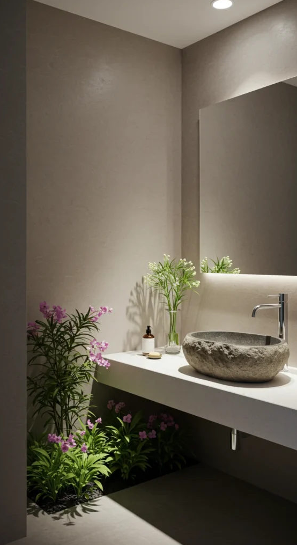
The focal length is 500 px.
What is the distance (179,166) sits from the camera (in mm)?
3272

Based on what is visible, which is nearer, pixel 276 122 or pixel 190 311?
pixel 276 122

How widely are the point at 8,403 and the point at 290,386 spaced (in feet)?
4.07

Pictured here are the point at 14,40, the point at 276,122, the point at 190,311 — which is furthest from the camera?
the point at 190,311

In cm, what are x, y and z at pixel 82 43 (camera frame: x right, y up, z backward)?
(-37, 128, -281)

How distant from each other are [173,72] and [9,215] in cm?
165

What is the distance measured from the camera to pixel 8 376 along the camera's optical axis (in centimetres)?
219

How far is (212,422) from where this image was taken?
10.1ft

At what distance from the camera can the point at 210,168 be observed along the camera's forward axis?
3020mm

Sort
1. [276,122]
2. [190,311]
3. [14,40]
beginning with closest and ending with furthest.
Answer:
[14,40] < [276,122] < [190,311]

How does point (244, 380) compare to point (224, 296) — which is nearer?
point (244, 380)

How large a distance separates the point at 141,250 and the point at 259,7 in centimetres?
148

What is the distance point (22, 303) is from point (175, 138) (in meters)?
1.60

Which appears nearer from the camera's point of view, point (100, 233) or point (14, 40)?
point (14, 40)

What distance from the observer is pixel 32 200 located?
8.69 ft

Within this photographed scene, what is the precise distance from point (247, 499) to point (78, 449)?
0.93 meters

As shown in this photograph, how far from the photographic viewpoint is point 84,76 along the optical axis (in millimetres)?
2822

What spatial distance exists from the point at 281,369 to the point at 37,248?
1.38 m

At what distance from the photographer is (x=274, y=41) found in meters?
2.63

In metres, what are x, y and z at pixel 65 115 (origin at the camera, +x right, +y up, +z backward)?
(-0.45, 0.86, -2.76)

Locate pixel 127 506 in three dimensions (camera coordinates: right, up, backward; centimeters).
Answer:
(-10, -119, -256)

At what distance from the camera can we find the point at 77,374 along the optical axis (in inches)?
104

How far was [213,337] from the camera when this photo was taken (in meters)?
2.74
